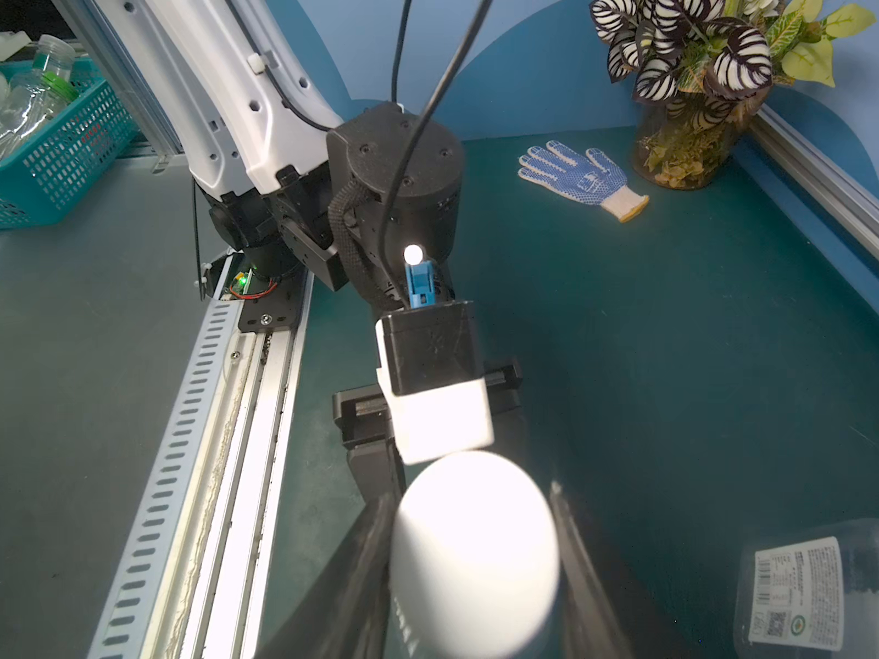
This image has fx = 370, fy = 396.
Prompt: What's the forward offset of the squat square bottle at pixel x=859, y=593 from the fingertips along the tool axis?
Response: 5.8 cm

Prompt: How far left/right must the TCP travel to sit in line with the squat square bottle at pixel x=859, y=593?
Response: Right by 21.6 cm

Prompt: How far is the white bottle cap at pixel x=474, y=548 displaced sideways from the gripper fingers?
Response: Left by 0.2 cm

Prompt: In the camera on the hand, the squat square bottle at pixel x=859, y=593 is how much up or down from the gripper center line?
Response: Down by 13.8 cm

